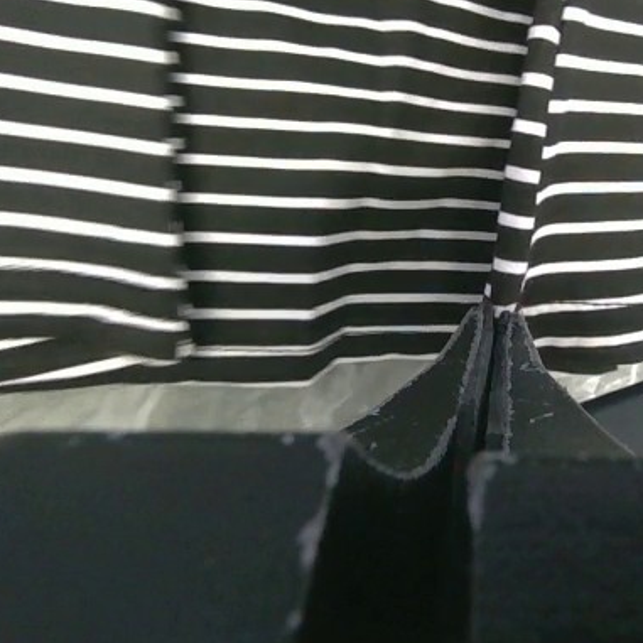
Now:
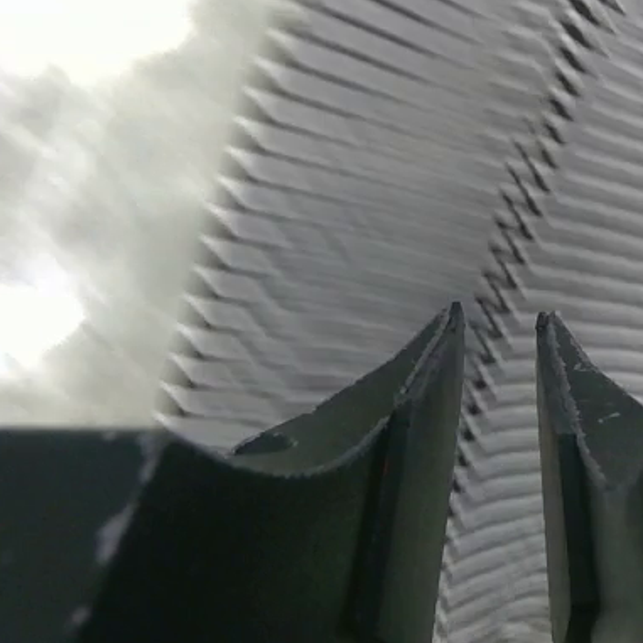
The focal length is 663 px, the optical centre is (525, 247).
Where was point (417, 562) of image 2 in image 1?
on the gripper
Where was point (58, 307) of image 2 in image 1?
out of view
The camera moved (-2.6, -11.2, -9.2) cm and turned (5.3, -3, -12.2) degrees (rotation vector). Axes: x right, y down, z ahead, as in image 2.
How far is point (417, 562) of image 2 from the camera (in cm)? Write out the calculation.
Match in image 1: it moves with the camera, so can't triangulate
Estimated depth: about 10.1 cm
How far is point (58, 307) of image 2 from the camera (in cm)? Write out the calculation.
Match in image 1: out of view, so can't triangulate
Estimated depth: about 20.0 cm
